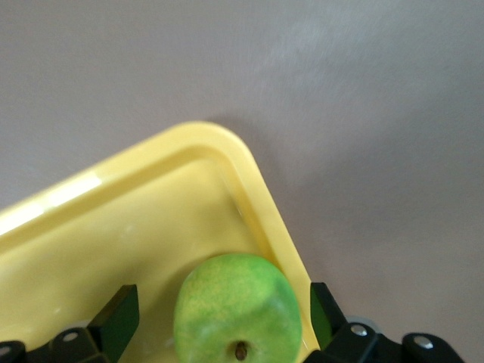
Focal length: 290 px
L/R offset to the apple at pixel column 235, row 308 from the tips? Answer in centimeters. Tell me briefly. That's 0.6 cm to the right.
In the wrist camera, up or down from the end effector centerline, how far is the apple at pixel column 235, row 308? Answer in centimeters. Tell me briefly. Approximately 0.8 cm down.
Can you tell how far the apple at pixel column 235, row 308 is from the camera? Answer in centimeters. Tell me briefly. 15.8 cm.
